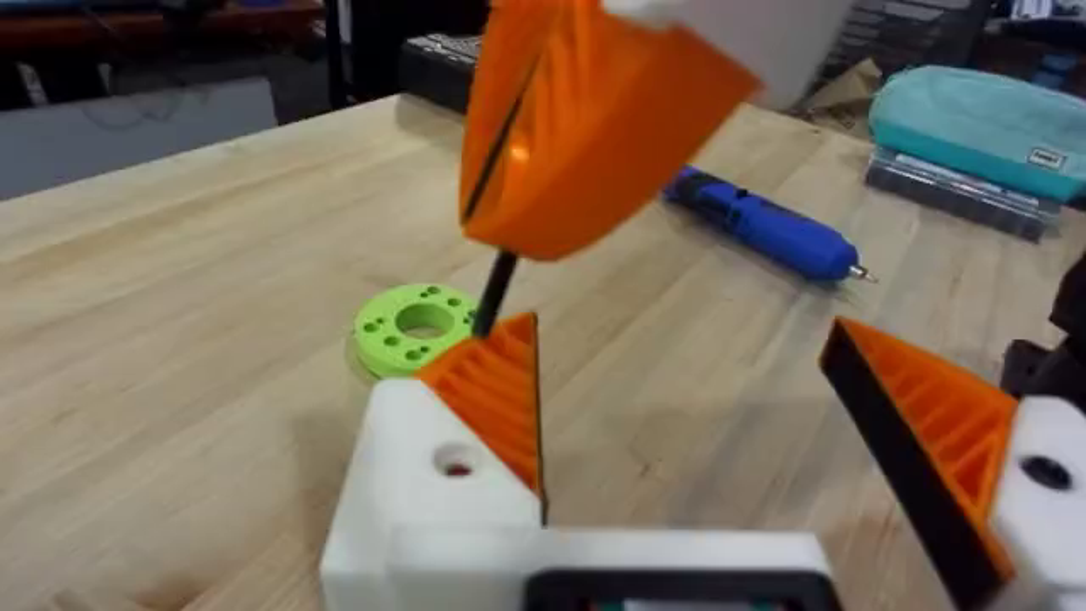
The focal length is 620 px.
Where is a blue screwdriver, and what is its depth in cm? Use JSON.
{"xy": [805, 245], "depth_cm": 52.6}
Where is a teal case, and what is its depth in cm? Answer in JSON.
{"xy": [978, 121], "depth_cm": 68.9}
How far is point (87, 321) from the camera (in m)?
0.396
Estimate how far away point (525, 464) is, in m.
0.151
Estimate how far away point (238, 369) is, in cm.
38.0
